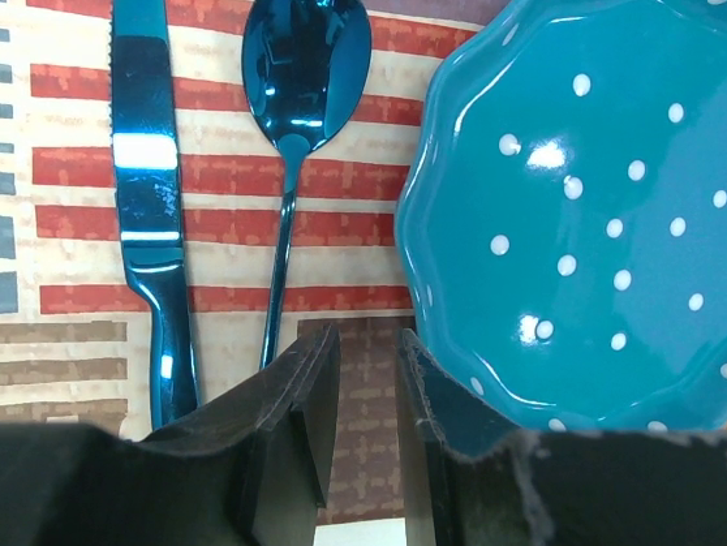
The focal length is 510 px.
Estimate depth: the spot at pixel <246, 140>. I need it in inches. 6.8 inches
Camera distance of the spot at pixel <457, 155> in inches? 7.2 inches
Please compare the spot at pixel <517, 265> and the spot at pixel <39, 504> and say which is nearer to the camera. The spot at pixel <39, 504>
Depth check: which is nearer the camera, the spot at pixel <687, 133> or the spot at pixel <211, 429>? The spot at pixel <211, 429>
